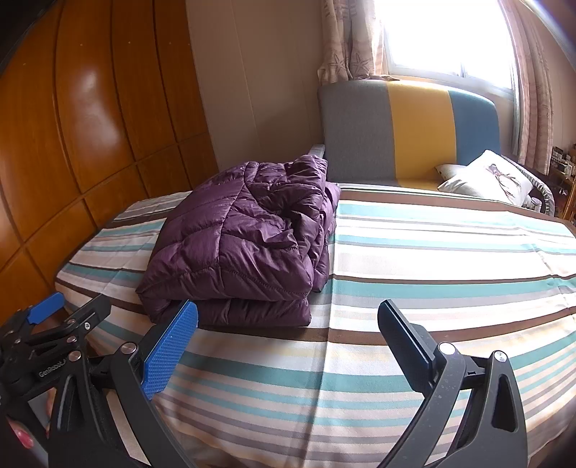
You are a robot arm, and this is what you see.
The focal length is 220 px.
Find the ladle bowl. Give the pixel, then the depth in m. Ladle bowl not found
